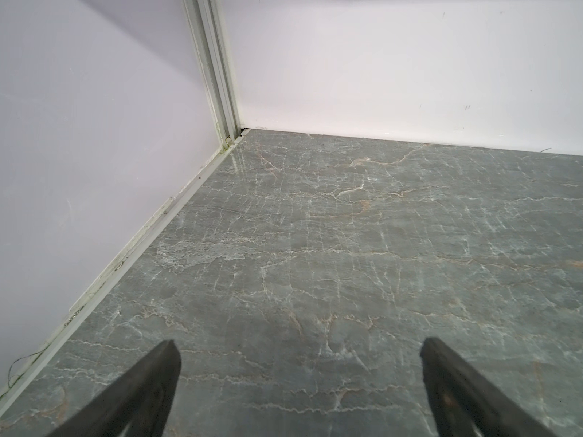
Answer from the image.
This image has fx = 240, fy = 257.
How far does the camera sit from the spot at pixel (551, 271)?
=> 8.4in
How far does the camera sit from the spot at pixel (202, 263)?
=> 9.7in
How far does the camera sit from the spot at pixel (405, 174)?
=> 12.6in
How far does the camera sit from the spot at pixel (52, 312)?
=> 9.7in
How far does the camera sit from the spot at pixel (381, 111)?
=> 15.6in
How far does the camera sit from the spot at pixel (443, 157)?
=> 13.5in
